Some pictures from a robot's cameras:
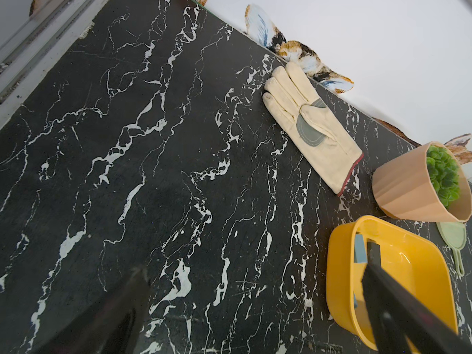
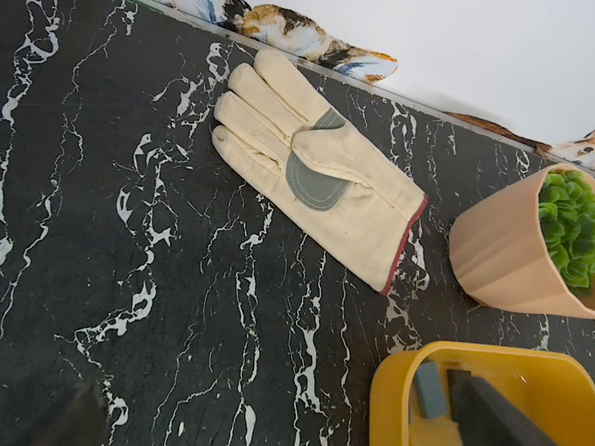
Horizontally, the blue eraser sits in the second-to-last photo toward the right.
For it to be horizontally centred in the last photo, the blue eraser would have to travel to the left.
